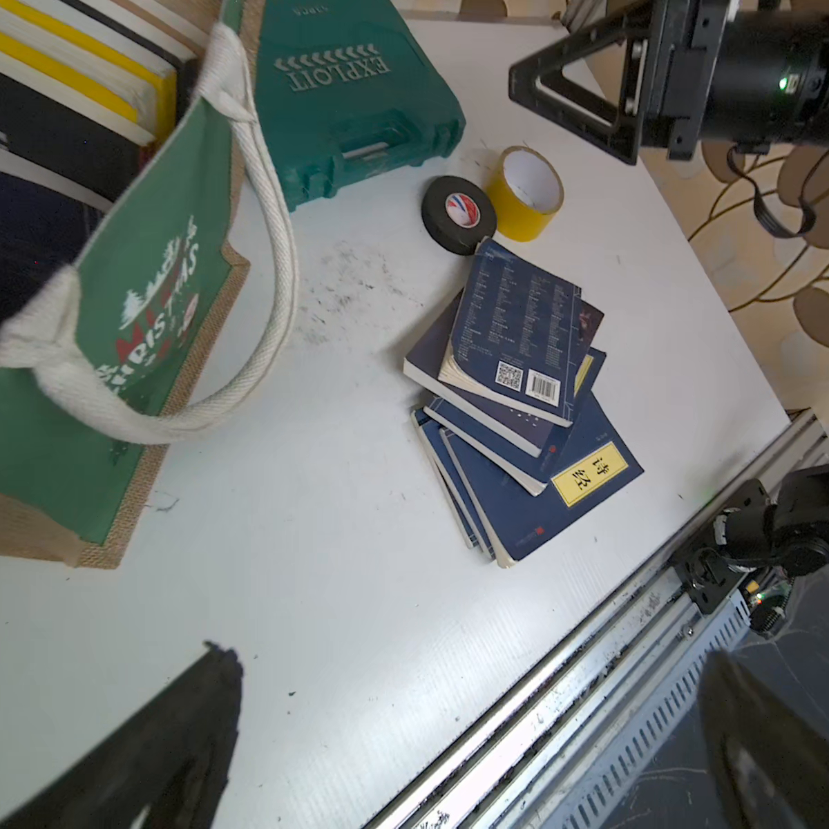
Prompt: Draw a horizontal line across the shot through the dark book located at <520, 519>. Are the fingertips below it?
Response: Yes.

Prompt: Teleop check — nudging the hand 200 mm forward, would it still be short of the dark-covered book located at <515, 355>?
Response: Yes.

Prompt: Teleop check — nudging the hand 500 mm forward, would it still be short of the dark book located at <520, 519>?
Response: No.

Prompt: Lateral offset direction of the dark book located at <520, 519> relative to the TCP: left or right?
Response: Right.

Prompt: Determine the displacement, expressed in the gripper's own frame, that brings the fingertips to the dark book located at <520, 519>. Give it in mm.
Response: 46 mm to the right / 178 mm down / 265 mm forward.

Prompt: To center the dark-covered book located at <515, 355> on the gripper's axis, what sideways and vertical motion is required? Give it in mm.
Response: 44 mm to the right / 65 mm down.

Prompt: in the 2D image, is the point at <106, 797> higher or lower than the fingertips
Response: Lower.

